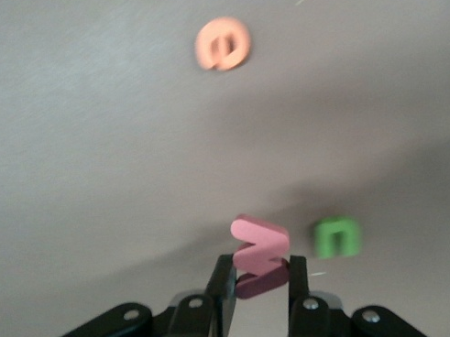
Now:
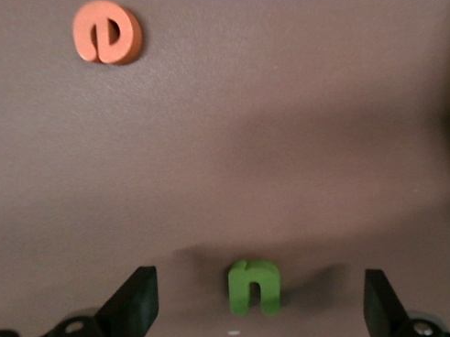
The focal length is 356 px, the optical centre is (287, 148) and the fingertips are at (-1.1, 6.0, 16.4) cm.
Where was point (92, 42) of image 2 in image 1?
[214, 53]
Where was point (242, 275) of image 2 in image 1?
[329, 227]
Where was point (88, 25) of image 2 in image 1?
[212, 39]
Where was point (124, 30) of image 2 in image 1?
[240, 43]
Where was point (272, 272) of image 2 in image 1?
[351, 222]
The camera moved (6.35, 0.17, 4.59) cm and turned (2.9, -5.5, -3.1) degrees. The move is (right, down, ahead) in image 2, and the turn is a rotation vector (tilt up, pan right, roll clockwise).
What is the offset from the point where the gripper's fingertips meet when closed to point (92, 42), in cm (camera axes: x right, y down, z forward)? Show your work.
In image 1: (214, 53)
Lens distortion: small
With the camera's turn undone = (214, 53) rotated by (-2.9, 5.5, 3.1) degrees = (254, 70)
Disparity in x = 254 - 92 = 162 px
Pixels from centre = 254 - 287 = -33 px
Depth = (focal length * move right - pixels from centre * move ahead) / disparity = (356 * 6.35 - (-33) * 4.59) / 162 = (2260.6 - (-151.47)) / 162 = 2412.07 / 162 = 14.9 cm
Right of the camera ≈ -8.3 cm
Down from the camera ≈ -4.5 cm
Offset = (right, down, depth) - fingertips = (-8.3, -4.5, 14.9) - (-1.1, 6.0, 16.4) = (-7.2, -10.5, -1.5) cm
Is that point where the fingertips would close? no
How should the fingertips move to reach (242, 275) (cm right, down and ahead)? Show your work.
In image 1: (329, 227)
Lens distortion: small
With the camera's turn undone = (329, 227) rotated by (-2.9, 5.5, 3.1) degrees = (360, 251)
Disparity in x = 360 - 242 = 118 px
Pixels from centre = 360 - 287 = 73 px
Depth = (focal length * move right - pixels from centre * move ahead) / disparity = (356 * 6.35 - 73 * 4.59) / 118 = (2260.6 - 335.07) / 118 = 1925.53 / 118 = 16.3 cm
Right of the camera = (x - centre x) * depth / focal length = (242 - 287) * 16.3 / 356 = -2.1 cm
Down from the camera = (y - centre y) * depth / focal length = (275 - 148) * 16.3 / 356 = 5.8 cm
Offset = (right, down, depth) - fingertips = (-2.1, 5.8, 16.3) - (-1.1, 6.0, 16.4) = (-1.0, -0.2, -0.1) cm
Is that point where the fingertips would close? yes
